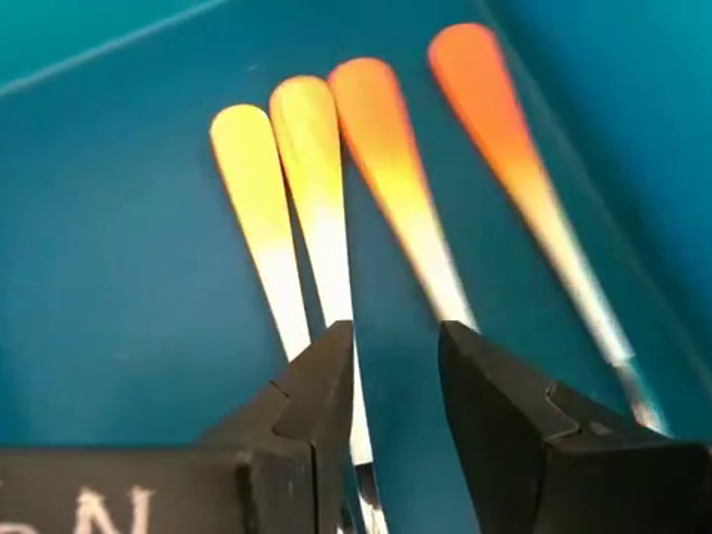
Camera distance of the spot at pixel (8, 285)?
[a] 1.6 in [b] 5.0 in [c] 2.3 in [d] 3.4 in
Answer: b
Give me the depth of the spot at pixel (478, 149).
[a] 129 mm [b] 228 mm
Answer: a
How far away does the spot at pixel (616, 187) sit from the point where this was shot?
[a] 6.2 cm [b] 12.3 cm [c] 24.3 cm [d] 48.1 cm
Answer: b
